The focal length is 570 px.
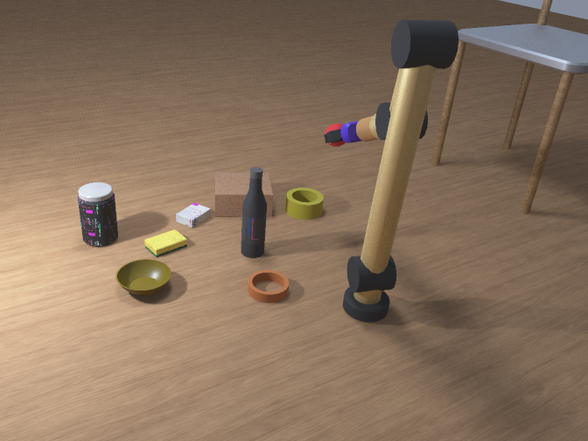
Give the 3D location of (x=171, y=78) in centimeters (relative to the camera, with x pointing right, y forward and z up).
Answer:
(-58.9, 271.3, 68.1)

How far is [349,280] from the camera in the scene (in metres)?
1.260

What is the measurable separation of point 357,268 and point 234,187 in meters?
0.538

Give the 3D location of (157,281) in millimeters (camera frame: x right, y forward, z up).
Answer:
(-318, 1313, -141)

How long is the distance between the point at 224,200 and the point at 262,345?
0.533 m

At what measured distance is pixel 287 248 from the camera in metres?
1.485

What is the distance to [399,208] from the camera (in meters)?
1.124

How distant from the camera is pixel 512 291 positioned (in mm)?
1398

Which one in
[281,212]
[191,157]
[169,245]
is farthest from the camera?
[191,157]

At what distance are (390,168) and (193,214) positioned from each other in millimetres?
667

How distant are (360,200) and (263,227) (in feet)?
1.479

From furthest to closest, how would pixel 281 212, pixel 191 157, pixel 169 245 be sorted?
pixel 191 157, pixel 281 212, pixel 169 245

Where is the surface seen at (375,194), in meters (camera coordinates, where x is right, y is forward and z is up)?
(0.160, 1.121, 0.050)

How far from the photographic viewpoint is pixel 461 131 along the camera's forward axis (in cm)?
235.6

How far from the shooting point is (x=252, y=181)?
134.8 centimetres

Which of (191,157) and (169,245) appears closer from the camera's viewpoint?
(169,245)

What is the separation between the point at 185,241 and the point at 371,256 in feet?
1.666

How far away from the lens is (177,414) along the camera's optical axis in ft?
3.258

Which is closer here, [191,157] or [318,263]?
[318,263]

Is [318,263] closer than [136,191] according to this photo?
Yes

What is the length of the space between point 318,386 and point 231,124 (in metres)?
1.378

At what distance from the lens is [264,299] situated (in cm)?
128.0

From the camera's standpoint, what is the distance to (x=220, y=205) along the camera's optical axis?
1.583m
